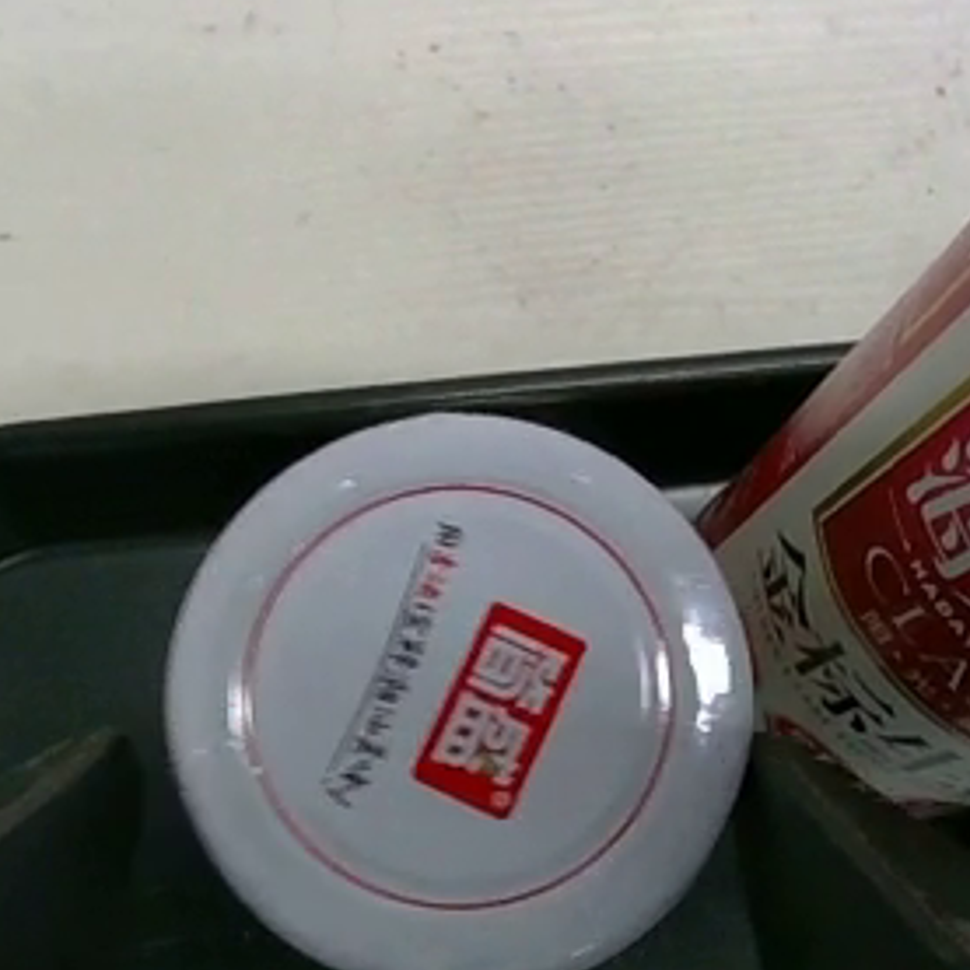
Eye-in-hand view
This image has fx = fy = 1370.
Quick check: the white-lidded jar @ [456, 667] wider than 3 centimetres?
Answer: Yes.
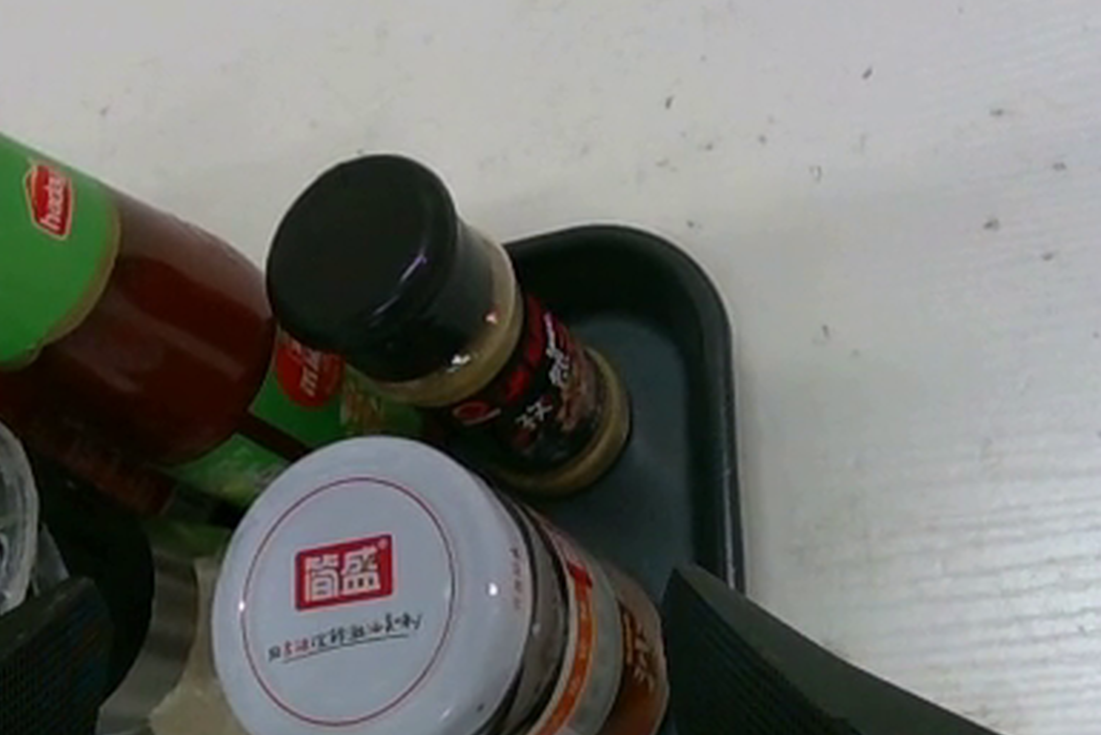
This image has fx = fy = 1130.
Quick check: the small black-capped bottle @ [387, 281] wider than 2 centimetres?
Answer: Yes.
